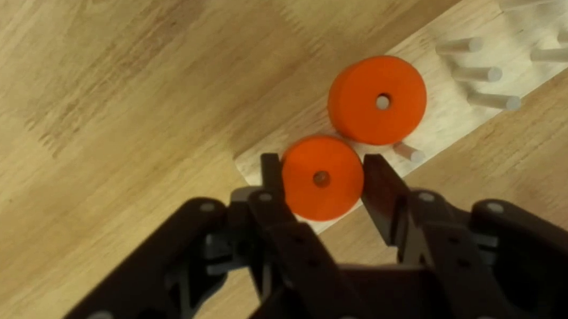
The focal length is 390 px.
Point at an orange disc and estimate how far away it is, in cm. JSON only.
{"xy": [377, 91], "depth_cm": 15.9}
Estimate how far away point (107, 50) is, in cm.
18.5
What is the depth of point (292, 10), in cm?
18.3
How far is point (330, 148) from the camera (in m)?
0.158
